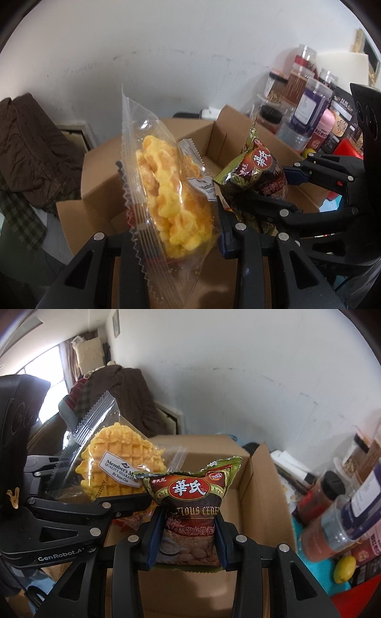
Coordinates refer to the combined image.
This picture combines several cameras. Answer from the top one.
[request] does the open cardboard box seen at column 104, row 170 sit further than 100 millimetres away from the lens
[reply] yes
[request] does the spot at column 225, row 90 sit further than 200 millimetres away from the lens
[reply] yes
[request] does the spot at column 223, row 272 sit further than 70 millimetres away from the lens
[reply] yes
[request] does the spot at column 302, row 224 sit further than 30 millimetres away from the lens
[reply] yes
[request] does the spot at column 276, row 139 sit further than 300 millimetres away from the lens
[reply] no
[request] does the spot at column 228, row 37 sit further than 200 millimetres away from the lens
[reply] yes
